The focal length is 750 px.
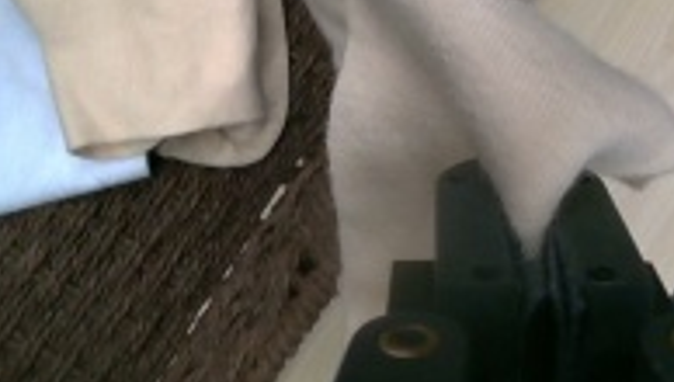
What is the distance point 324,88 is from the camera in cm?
31.2

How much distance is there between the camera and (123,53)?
0.271 metres

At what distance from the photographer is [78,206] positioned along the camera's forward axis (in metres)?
0.301

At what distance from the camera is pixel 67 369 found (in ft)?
0.992

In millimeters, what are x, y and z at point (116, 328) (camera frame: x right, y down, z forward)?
(-83, 53, 305)

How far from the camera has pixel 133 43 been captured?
0.887 ft

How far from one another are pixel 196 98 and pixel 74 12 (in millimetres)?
50

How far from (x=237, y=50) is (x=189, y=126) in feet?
0.105

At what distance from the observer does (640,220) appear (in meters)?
0.338

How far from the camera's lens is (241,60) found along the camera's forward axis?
275mm

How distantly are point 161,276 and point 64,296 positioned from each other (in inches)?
1.41

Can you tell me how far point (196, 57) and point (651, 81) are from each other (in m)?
0.207

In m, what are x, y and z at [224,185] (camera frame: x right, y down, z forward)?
(-0.043, -0.002, 0.308)

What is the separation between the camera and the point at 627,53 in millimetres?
335

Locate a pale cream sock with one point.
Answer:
(436, 53)
